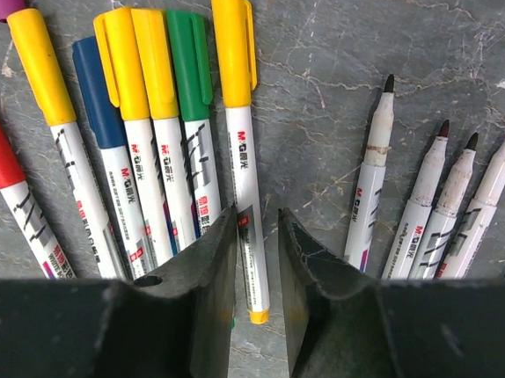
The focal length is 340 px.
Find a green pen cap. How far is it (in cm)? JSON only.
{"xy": [186, 25], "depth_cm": 12.3}
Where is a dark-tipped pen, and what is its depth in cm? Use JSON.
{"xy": [389, 87], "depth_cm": 13.4}
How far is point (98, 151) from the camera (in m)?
0.15
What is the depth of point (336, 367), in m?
0.05
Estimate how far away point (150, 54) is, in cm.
12.5
